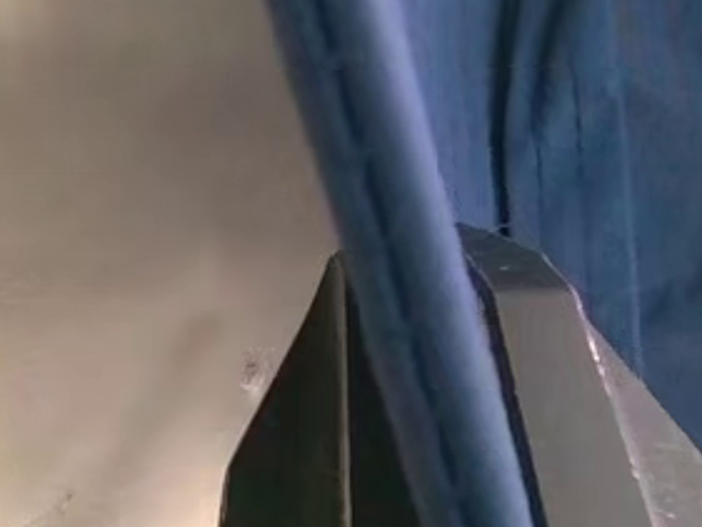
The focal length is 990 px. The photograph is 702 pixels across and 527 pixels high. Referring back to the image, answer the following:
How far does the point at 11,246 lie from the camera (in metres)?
0.086

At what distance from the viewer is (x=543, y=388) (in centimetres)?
6.9

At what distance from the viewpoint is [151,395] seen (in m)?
0.102

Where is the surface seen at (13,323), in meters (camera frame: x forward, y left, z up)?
(0.088, 0.031, -0.005)

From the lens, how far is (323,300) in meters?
0.072

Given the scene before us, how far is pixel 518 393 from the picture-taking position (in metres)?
0.067

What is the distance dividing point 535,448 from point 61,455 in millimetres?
50

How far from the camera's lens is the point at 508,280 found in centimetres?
7.5

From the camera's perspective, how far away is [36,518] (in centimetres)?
9.6

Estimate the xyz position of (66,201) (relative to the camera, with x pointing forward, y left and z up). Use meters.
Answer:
(0.089, 0.026, 0.006)

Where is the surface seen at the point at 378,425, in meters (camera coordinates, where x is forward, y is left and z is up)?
(0.066, -0.002, -0.011)

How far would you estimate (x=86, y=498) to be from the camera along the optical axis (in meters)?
0.100

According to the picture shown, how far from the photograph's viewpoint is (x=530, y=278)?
7.7cm
